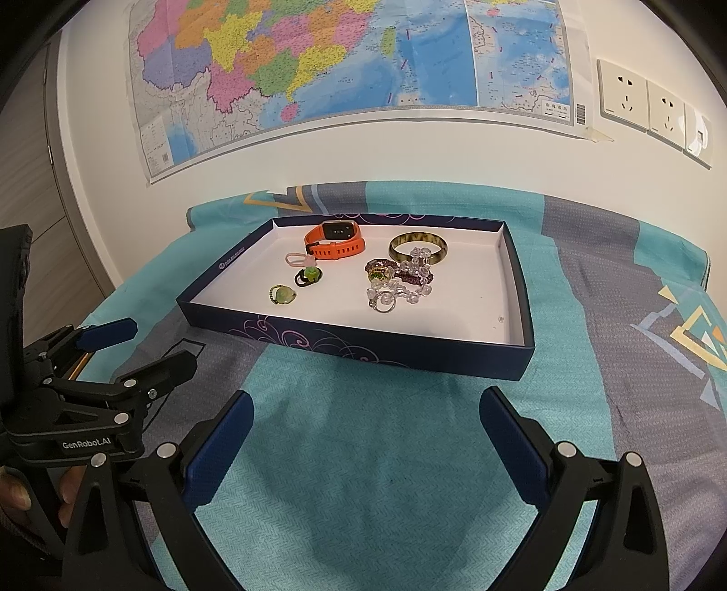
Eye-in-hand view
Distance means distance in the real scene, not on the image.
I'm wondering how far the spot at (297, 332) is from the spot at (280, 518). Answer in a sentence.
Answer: I get 121 mm.
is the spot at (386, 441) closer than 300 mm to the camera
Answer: Yes.
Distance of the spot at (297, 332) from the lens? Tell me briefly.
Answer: Depth: 188 mm.
